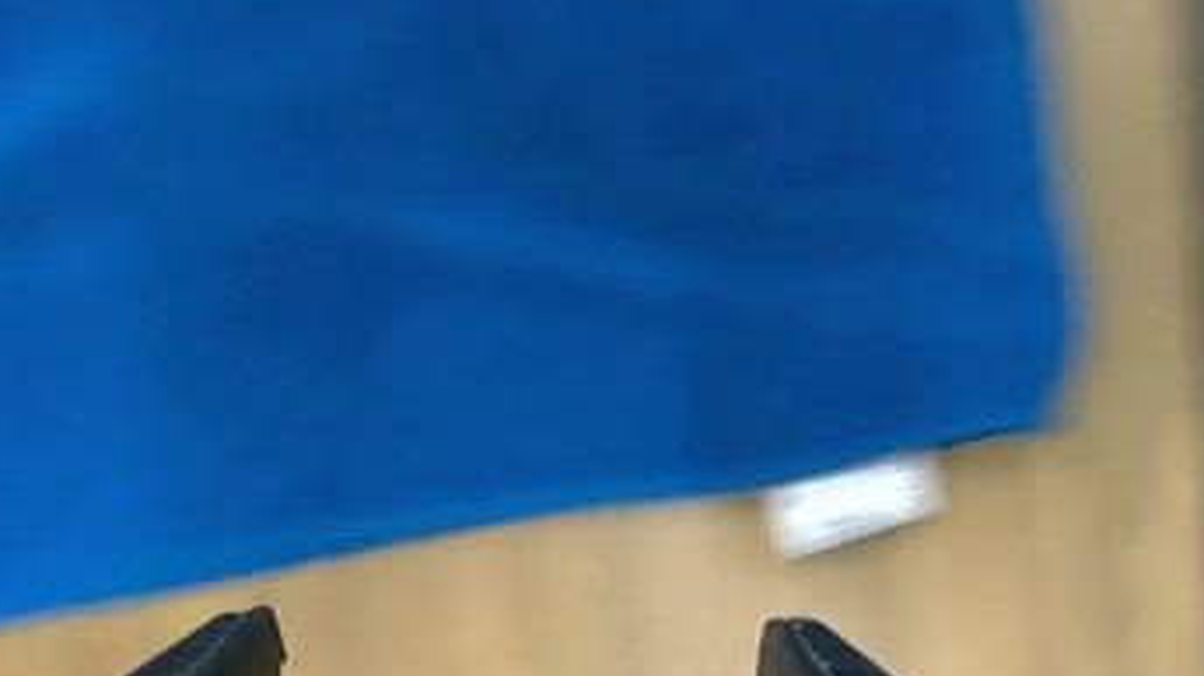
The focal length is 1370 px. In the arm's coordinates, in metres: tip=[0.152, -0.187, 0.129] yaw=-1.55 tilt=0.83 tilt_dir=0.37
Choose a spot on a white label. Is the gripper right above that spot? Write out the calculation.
White label: pixel (852, 506)
Spot straight below the gripper: (756, 502)
Offset right in the picture ~ 0.018 m
Offset up in the picture ~ 0.001 m
Picture right, in the arm's axes = (cos(yaw), sin(yaw)) = (cos(-1.55), sin(-1.55)) = (0.021, -1.000)
Picture up, in the arm's axes = (-sin(yaw), cos(yaw)) = (1.000, 0.021)
Move = offset right * picture right + offset up * picture up = 0.018 * (0.021, -1.000) + 0.001 * (1.000, 0.021) = (0.001, -0.018) m
New position = tip + move = (0.152, -0.187) + (0.001, -0.018) = (0.153, -0.205) m
Length of the move = sqrt(0.001**2 + (-0.018)**2) = 0.018 m
Lined up (within 0.02 m)? 0.018 < 0.02, so yes
